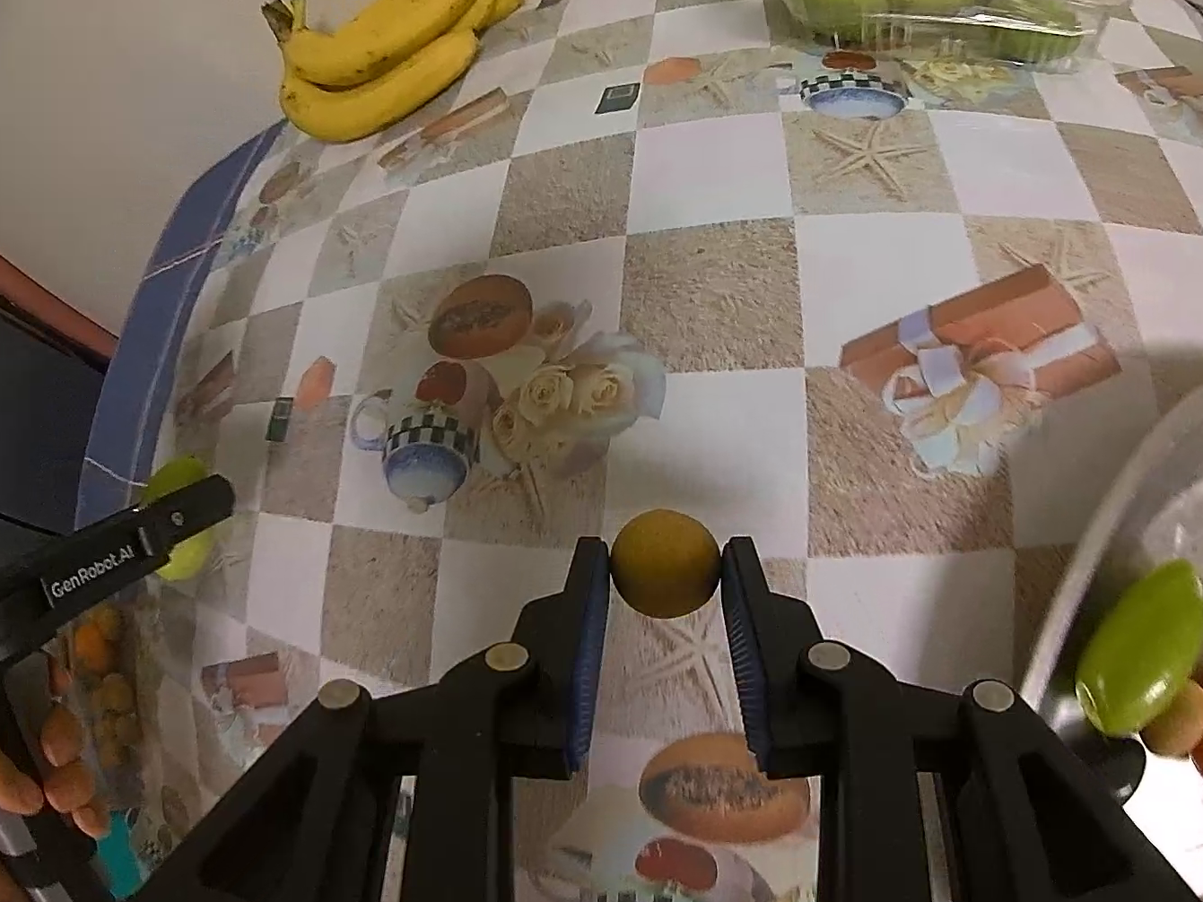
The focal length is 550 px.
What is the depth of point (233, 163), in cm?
41.7
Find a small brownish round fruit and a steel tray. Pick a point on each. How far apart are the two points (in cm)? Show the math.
Small brownish round fruit: pixel (664, 561), depth ≈ 11.5 cm
Steel tray: pixel (1111, 559), depth ≈ 11.6 cm
Difference across the image ≈ 13.2 cm
Depth difference = 11.6 - 11.5 = 0.1 cm
Distance = √(difference across the image² + depth difference²) = √(13.2² + 0.1²) = 13.2 cm
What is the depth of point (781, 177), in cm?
20.2
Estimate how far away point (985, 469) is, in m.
0.15
